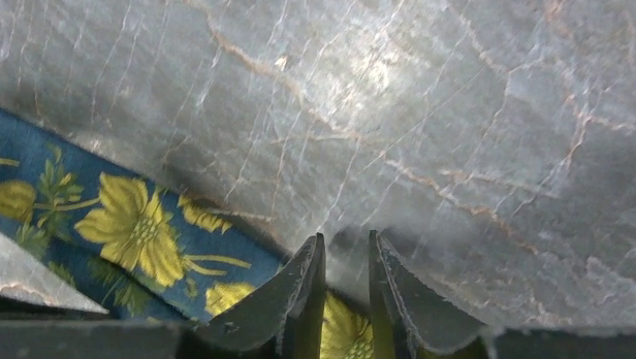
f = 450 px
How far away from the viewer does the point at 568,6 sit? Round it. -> 12 cm
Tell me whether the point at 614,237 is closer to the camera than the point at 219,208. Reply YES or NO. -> YES
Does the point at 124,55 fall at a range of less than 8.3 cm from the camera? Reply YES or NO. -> NO
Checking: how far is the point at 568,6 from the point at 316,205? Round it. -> 10 cm
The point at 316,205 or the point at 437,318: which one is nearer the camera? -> the point at 437,318
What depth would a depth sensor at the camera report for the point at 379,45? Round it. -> 14 cm
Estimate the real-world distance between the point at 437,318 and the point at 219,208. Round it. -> 11 cm
